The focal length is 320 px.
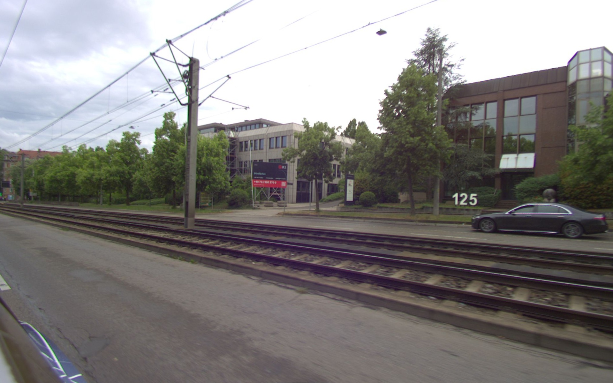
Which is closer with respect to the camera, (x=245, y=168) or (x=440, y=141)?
(x=440, y=141)

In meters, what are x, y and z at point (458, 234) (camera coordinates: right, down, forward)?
(7.40, 2.00, 15.00)

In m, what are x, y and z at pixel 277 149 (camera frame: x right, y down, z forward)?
(-3.68, -5.93, 47.70)

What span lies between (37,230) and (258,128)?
42283 millimetres

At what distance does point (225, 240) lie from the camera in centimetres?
1059

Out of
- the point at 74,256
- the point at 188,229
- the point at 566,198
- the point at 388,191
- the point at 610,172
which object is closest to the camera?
the point at 74,256

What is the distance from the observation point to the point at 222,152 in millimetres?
38469

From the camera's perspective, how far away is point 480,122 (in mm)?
29783

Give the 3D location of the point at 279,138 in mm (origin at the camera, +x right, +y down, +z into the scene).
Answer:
(-3389, -7623, 47571)

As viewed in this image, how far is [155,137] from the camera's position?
128 ft

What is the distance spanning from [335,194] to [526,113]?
2530cm

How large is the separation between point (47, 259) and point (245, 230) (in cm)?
654

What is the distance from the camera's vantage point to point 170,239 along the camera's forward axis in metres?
11.5

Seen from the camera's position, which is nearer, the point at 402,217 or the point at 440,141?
the point at 440,141

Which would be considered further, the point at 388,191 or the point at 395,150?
the point at 388,191

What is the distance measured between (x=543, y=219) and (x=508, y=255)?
9503mm

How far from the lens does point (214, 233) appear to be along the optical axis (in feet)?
40.3

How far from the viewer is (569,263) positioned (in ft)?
20.7

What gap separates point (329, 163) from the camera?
26.4m

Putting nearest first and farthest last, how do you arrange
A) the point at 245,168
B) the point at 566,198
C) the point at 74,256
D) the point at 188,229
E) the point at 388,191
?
the point at 74,256 < the point at 188,229 < the point at 566,198 < the point at 388,191 < the point at 245,168

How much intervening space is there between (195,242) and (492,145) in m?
31.6

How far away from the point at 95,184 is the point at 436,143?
183 ft

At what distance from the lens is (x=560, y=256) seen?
7630 millimetres
